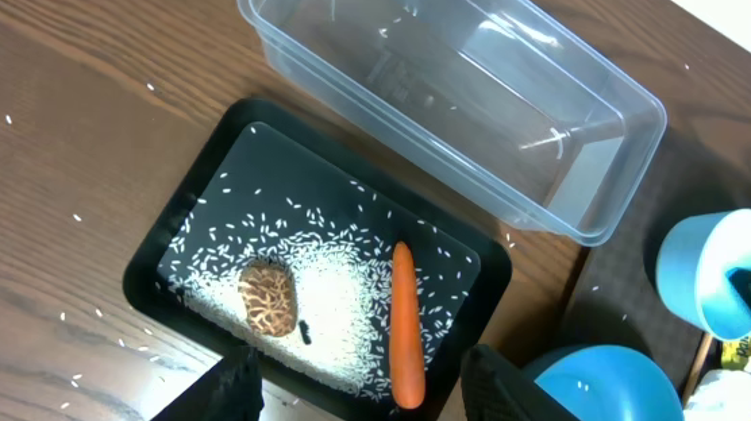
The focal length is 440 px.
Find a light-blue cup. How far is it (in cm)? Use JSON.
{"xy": [690, 271], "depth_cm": 37.9}
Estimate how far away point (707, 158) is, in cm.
45.7
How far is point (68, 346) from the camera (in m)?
0.346
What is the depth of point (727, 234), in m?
0.413
